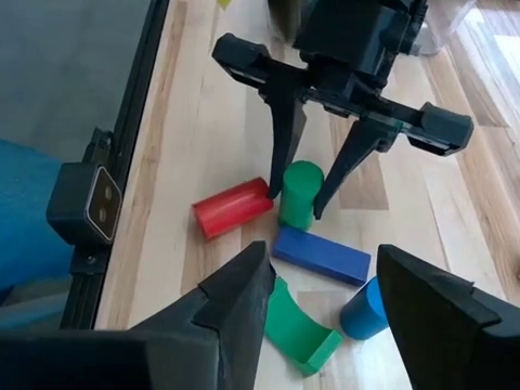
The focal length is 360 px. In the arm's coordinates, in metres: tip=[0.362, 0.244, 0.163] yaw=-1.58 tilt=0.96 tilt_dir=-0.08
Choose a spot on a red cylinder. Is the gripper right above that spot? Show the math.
Red cylinder: pixel (239, 204)
Spot straight below the gripper: (286, 353)
Offset right in the image ≈ -0.038 m
Offset up in the image ≈ 0.103 m
Image right, in the arm's axes = (cos(yaw), sin(yaw)) = (cos(-1.58), sin(-1.58)) = (-0.009, -1.000)
Image up, in the arm's axes = (-sin(yaw), cos(yaw)) = (1.000, -0.009)
Move = offset right × image right + offset up × image up = -0.038 × (-0.009, -1.000) + 0.103 × (1.000, -0.009) = (0.103, 0.037) m
Target = tip + move = (0.362, 0.244) + (0.103, 0.037) = (0.465, 0.281) m
Distance to move = √(0.103² + 0.037²) = 0.109 m
Lined up (within 0.02 m)? 0.109 ≥ 0.02, so no
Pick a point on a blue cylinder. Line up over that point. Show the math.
Blue cylinder: pixel (363, 313)
Spot straight below the gripper: (286, 353)
Offset right in the image ≈ 0.047 m
Offset up in the image ≈ 0.018 m
Image right, in the arm's axes = (cos(yaw), sin(yaw)) = (cos(-1.58), sin(-1.58)) = (-0.009, -1.000)
Image up, in the arm's axes = (-sin(yaw), cos(yaw)) = (1.000, -0.009)
Move = offset right × image right + offset up × image up = 0.047 × (-0.009, -1.000) + 0.018 × (1.000, -0.009) = (0.018, -0.047) m
Target = tip + move = (0.362, 0.244) + (0.018, -0.047) = (0.380, 0.197) m
Distance to move = √(0.018² + (-0.047)²) = 0.050 m
Lined up before moving (within 0.02 m)? 0.050 ≥ 0.02, so no
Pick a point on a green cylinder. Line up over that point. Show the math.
Green cylinder: pixel (302, 177)
Spot straight below the gripper: (286, 353)
Offset right in the image ≈ 0.007 m
Offset up in the image ≈ 0.108 m
Image right, in the arm's axes = (cos(yaw), sin(yaw)) = (cos(-1.58), sin(-1.58)) = (-0.009, -1.000)
Image up, in the arm's axes = (-sin(yaw), cos(yaw)) = (1.000, -0.009)
Move = offset right × image right + offset up × image up = 0.007 × (-0.009, -1.000) + 0.108 × (1.000, -0.009) = (0.108, -0.008) m
Target = tip + move = (0.362, 0.244) + (0.108, -0.008) = (0.470, 0.236) m
Distance to move = √(0.108² + (-0.008)²) = 0.108 m
Lined up before moving (within 0.02 m)? 0.108 ≥ 0.02, so no
